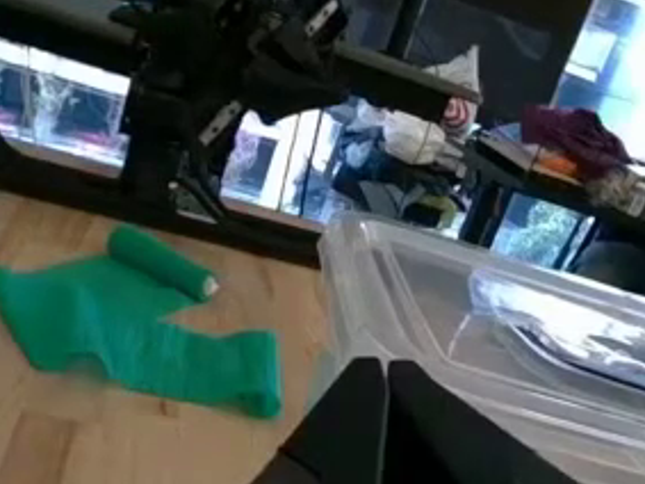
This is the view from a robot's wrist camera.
(1) What distance is pixel <361, 469> from the camera at in inches? Number only.
Solution: 2.8
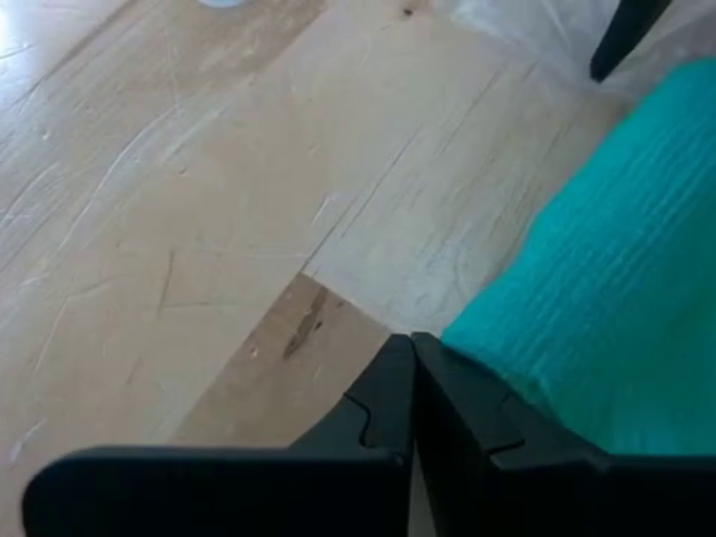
(2) What distance is pixel <701, 42> from the camera at in inches? Number only.
Solution: 5.9
